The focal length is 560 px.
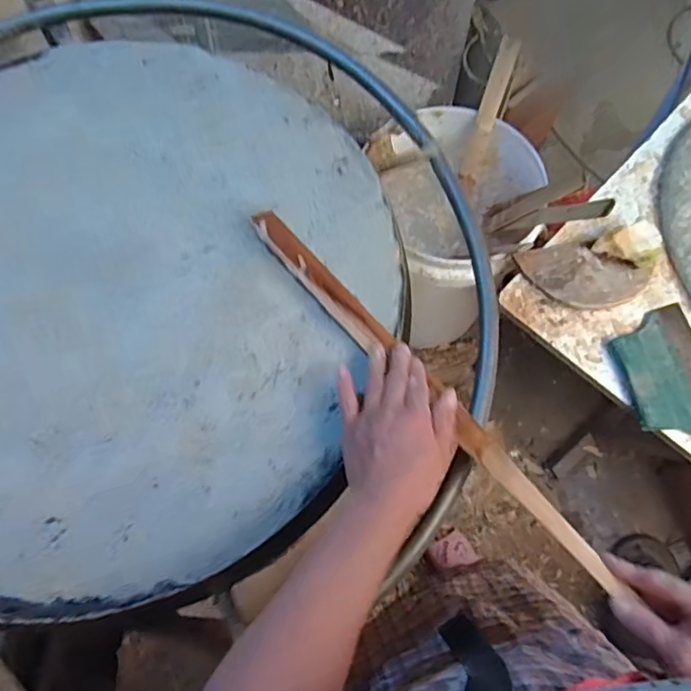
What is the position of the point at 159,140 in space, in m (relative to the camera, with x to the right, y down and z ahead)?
(-0.209, -0.224, 0.649)

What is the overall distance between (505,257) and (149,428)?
0.553 m

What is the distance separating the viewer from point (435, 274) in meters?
0.829

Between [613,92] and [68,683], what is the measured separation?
218.0cm

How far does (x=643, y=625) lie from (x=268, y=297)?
1.421ft

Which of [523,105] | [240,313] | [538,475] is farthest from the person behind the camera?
[523,105]

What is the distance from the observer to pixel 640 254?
76.5cm

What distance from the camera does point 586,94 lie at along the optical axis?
178.1cm

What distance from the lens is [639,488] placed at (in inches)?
53.32

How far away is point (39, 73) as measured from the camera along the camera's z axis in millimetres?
698

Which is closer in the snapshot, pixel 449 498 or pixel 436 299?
pixel 449 498

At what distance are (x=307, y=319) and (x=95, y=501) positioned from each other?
25.7 cm

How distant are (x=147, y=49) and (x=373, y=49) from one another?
40.1 cm

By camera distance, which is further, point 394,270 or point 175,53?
point 175,53

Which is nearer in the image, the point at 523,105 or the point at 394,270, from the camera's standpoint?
the point at 394,270

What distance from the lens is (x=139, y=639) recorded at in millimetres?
1050

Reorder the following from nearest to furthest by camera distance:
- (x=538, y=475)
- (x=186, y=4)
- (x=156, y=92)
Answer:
(x=156, y=92), (x=186, y=4), (x=538, y=475)

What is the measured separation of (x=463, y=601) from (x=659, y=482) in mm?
882

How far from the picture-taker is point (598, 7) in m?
1.687

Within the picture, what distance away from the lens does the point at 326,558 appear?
1.254 feet

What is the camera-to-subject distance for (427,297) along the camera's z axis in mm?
1068

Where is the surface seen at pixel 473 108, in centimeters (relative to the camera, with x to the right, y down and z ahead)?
(20.0, -36.6, 93.0)

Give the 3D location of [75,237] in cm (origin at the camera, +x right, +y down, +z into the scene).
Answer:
(-28.3, -10.9, 59.6)
